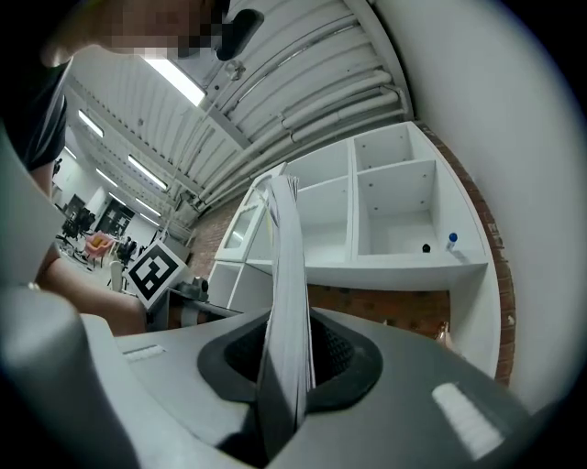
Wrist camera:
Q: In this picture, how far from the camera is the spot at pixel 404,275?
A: 255 millimetres
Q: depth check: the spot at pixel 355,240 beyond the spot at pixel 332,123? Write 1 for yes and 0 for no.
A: 0
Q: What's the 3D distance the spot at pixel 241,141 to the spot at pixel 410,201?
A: 1974 millimetres
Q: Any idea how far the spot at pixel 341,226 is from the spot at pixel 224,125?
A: 1904 millimetres
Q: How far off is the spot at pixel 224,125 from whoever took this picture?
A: 1367 millimetres
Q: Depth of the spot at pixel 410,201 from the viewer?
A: 425 millimetres
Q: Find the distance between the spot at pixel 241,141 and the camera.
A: 1574 millimetres
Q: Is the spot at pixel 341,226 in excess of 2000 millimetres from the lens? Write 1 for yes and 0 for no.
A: 0
